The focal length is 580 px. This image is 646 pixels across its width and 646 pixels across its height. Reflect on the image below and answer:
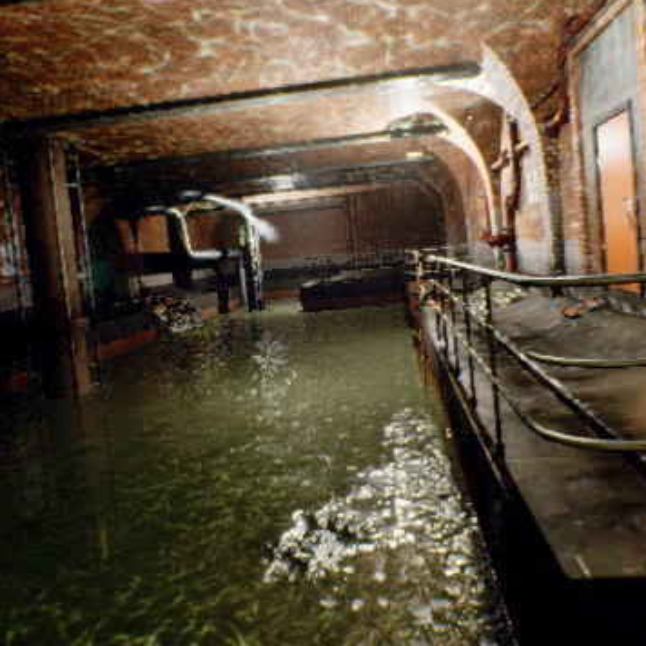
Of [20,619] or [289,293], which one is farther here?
[289,293]

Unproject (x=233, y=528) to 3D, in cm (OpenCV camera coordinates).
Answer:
(-233, 526, 1541)

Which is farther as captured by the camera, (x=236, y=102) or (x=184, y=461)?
(x=184, y=461)

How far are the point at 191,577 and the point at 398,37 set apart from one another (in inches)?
463

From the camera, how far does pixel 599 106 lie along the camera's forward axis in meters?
7.19

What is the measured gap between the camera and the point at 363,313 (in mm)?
27785

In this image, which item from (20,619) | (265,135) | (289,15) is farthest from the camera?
(265,135)

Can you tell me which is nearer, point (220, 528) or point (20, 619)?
point (20, 619)

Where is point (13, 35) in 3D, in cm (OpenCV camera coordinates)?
(-406, -379, 733)

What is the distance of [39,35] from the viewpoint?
742 cm

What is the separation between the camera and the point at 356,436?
21.1m

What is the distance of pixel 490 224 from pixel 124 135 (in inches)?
391

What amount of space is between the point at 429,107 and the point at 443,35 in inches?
187

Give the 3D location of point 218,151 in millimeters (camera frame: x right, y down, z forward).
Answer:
(-2738, -4542, 14920)

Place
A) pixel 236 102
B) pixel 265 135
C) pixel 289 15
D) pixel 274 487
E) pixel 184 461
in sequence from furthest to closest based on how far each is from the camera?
pixel 184 461, pixel 274 487, pixel 265 135, pixel 236 102, pixel 289 15

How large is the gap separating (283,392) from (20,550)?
15061 mm

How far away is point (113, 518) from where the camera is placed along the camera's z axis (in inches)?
619

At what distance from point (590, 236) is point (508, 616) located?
5497 millimetres

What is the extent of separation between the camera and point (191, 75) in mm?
9126

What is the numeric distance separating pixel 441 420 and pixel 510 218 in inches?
239

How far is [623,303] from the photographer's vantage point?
23.4 ft

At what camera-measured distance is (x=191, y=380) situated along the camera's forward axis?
1021 inches

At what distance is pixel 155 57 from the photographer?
335 inches
